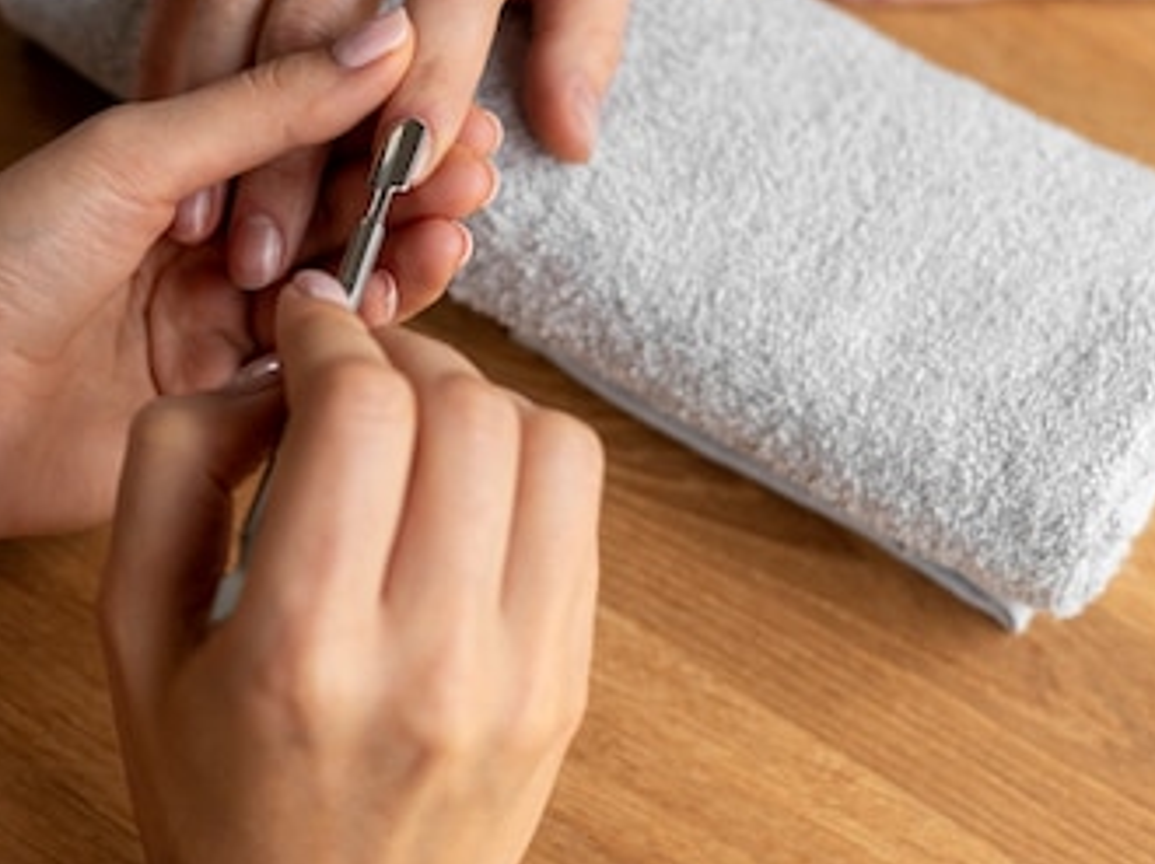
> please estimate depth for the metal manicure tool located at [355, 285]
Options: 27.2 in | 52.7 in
27.2 in
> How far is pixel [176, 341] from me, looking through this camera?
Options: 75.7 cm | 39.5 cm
75.7 cm
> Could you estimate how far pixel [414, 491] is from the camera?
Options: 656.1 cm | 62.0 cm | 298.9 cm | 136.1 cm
62.0 cm
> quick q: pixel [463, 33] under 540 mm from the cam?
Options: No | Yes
No
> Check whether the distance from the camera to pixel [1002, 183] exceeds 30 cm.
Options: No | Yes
Yes
